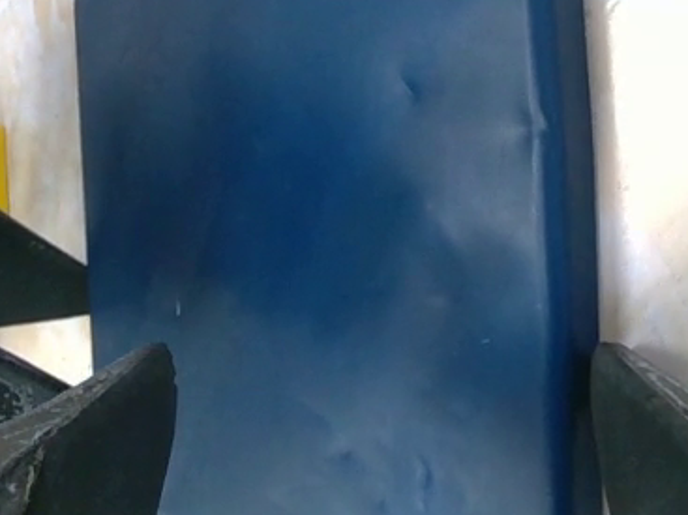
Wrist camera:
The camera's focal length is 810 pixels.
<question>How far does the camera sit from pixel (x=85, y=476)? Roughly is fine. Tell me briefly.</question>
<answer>11 cm or so.</answer>
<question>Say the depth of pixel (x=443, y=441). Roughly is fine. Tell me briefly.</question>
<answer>Approximately 16 cm.</answer>
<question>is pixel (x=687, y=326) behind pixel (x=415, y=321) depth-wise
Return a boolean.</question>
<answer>false</answer>
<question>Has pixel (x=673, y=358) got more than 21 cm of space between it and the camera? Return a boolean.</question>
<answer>false</answer>
